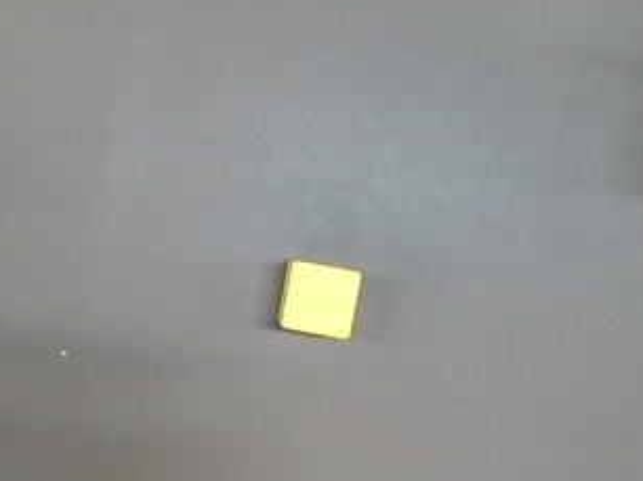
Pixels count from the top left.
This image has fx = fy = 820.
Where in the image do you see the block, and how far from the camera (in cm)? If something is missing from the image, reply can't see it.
column 320, row 299, 59 centimetres
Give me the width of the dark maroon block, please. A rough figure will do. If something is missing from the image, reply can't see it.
can't see it
